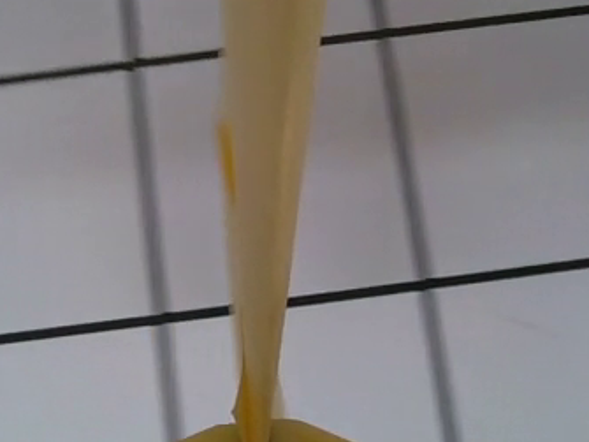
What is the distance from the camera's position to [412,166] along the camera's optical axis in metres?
0.27

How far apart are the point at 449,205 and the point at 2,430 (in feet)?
0.61

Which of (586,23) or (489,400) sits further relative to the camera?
(586,23)

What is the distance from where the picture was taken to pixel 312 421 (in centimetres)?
25.6

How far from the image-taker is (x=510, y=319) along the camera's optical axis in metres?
0.27

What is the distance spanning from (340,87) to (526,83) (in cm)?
7.4

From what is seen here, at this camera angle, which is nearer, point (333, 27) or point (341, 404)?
point (341, 404)

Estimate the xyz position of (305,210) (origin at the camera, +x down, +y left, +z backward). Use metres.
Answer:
(-0.004, -0.004, -0.268)

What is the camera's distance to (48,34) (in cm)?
26.9

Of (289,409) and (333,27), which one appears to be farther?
(333,27)

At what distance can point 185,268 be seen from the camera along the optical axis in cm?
26.0

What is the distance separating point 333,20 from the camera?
279 mm

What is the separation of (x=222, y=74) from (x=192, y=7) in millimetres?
30

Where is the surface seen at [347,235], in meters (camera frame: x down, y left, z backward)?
(0.005, -0.020, -0.267)

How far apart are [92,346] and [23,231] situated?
51mm

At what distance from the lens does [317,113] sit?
273 millimetres

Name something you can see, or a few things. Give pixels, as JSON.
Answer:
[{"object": "paper plane", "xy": [275, 41]}]

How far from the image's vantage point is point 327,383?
10.18 inches
